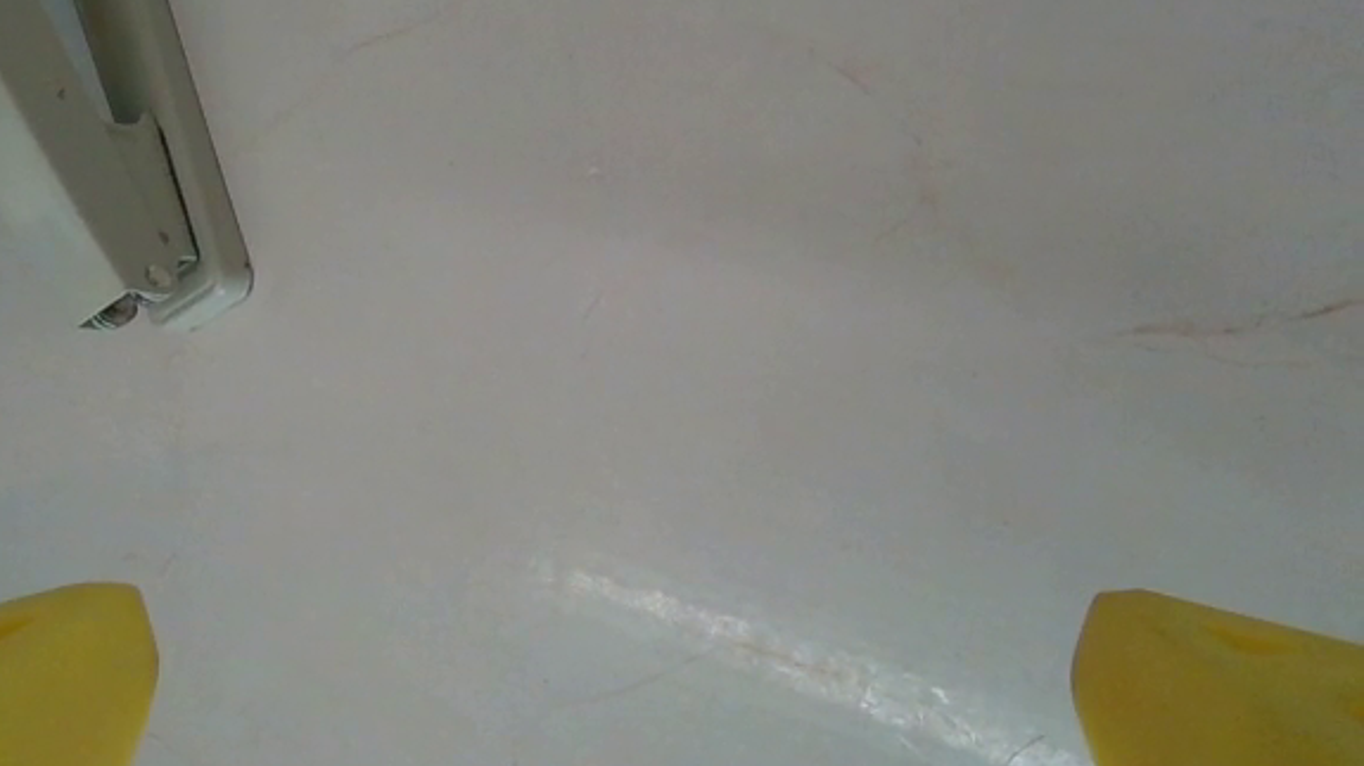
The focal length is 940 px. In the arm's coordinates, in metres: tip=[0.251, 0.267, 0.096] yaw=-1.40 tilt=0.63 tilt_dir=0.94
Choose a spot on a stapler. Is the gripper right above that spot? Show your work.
Stapler: pixel (86, 86)
Going straight down, the gripper lands at: (822, 475)
Offset right in the image: about -0.172 m
Offset up in the image: about 0.080 m
Image right, in the arm's axes = (cos(yaw), sin(yaw)) = (cos(-1.40), sin(-1.40)) = (0.170, -0.985)
Image up, in the arm's axes = (-sin(yaw), cos(yaw)) = (0.985, 0.170)
Move = offset right * image right + offset up * image up = -0.172 * (0.170, -0.985) + 0.080 * (0.985, 0.170) = (0.050, 0.183) m
Goal = tip + move = (0.251, 0.267) + (0.050, 0.183) = (0.301, 0.450) m
Length of the move = sqrt(0.050^2 + 0.183^2) = 0.190 m
Lined up (within 0.02 m)? 0.190 >= 0.02, so no
